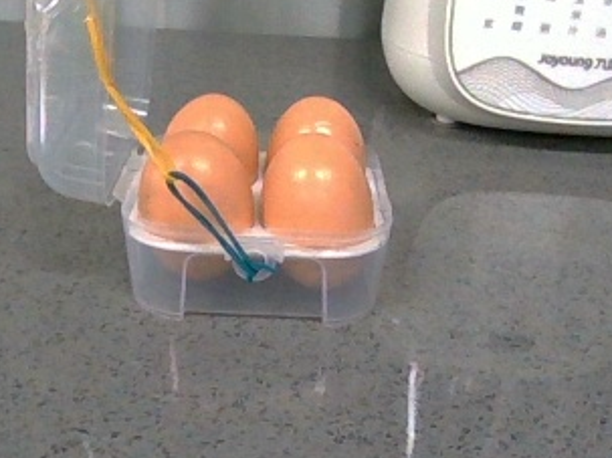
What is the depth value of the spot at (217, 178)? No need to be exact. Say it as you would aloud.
twenty-nine centimetres
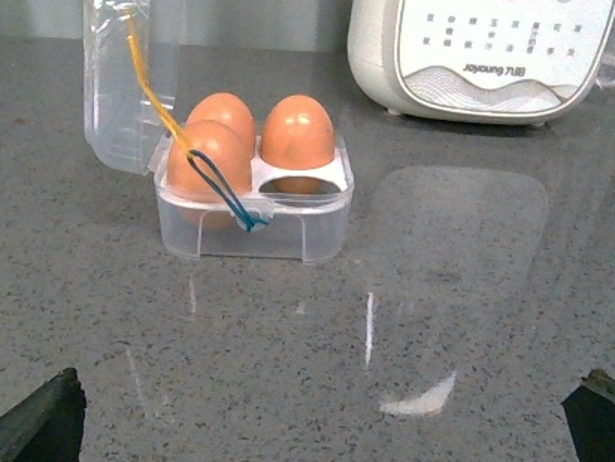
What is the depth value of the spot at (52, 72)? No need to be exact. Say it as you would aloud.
fifty-eight centimetres
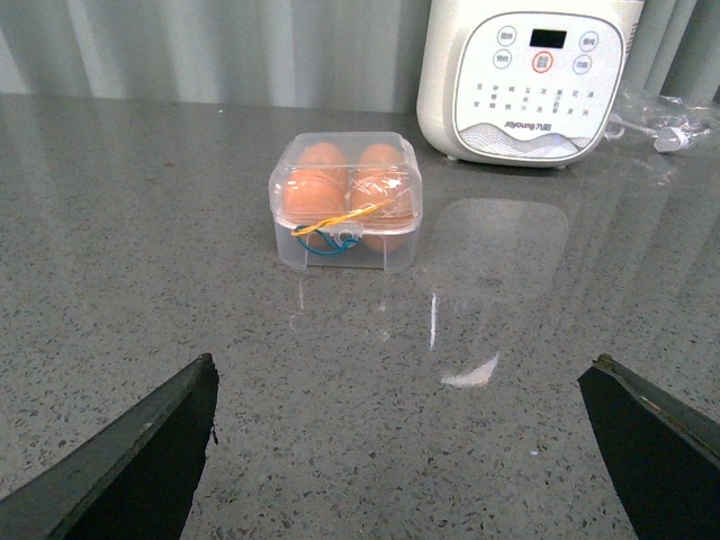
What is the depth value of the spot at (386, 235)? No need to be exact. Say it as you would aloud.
twenty-nine centimetres
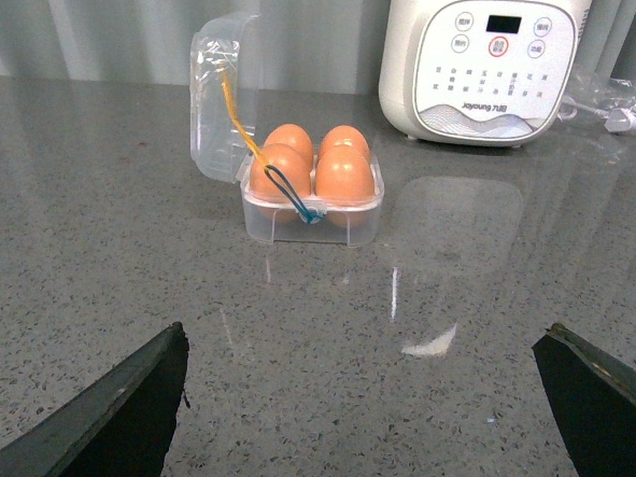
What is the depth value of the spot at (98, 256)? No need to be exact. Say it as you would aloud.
twenty-eight centimetres
